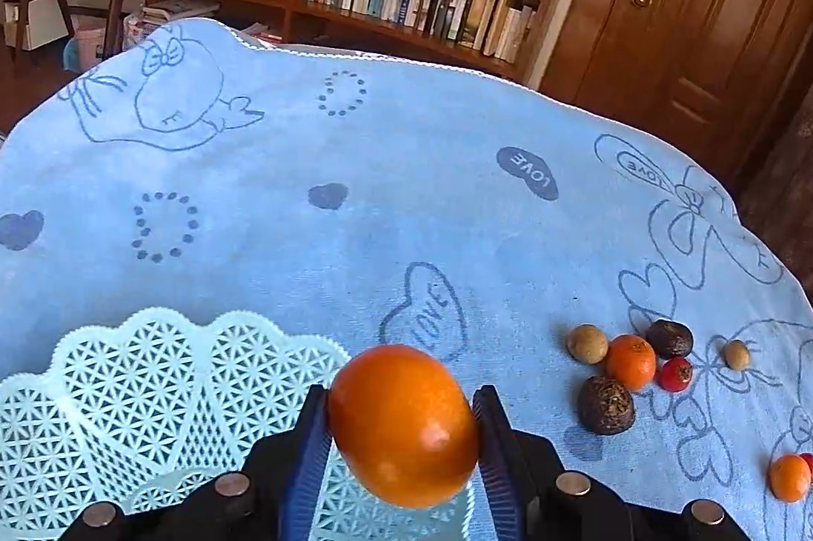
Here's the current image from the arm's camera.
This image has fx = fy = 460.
Q1. Measure the width of the small orange near (402,419) from the image. I need it in centimeters. Round it.
A1. 3

Q2. Can you tell how far the small orange near (402,419) is from the camera (centimeters)? Round it.
A2. 10

